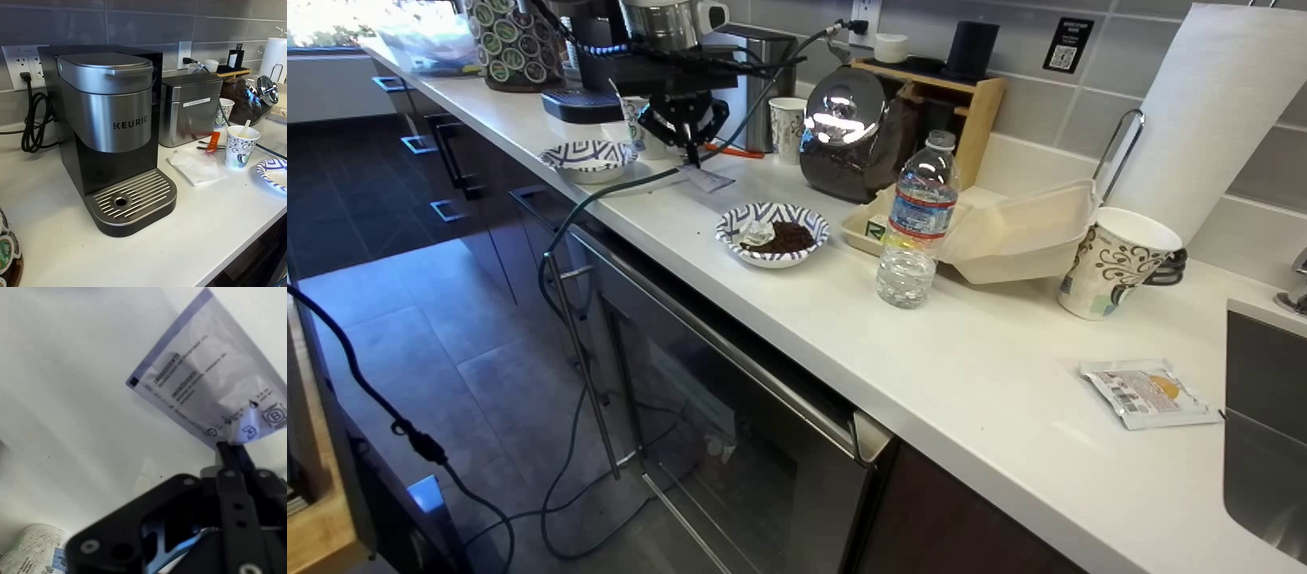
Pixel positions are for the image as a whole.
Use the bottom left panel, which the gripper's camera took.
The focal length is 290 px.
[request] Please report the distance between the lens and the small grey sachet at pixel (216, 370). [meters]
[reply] 0.15
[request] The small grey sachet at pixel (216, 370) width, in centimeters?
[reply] 7
